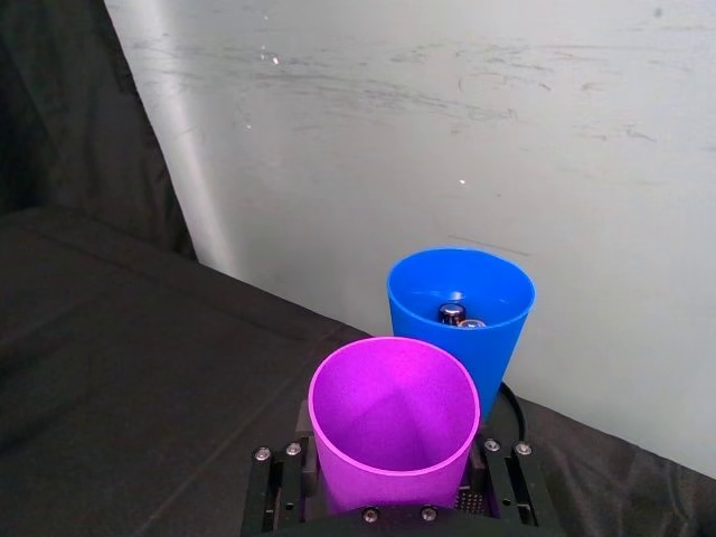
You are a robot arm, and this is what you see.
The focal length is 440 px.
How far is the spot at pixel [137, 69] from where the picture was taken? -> It's 86.3 centimeters away.
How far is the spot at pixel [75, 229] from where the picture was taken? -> It's 62.7 centimeters away.
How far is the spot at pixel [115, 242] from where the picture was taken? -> It's 59.1 centimeters away.
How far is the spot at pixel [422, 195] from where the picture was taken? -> It's 65.9 centimeters away.
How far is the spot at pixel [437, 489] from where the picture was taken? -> It's 11.0 centimeters away.
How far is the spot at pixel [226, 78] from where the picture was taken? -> It's 75.6 centimeters away.
